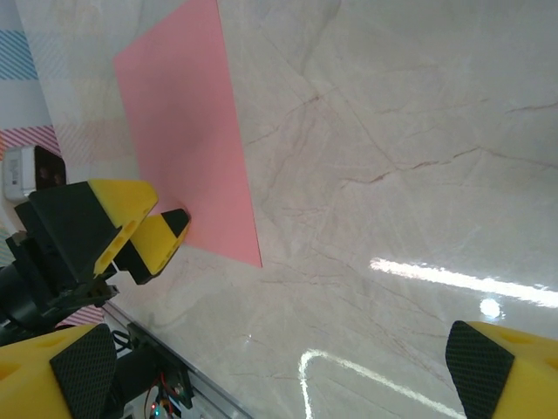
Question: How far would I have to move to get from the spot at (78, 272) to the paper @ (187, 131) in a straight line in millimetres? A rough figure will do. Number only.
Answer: 142

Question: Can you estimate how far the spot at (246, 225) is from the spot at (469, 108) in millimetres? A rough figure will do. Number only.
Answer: 170

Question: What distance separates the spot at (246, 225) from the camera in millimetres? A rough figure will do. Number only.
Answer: 261

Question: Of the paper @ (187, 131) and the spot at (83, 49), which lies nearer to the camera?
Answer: paper @ (187, 131)

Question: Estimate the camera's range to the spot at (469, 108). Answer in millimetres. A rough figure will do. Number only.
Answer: 130

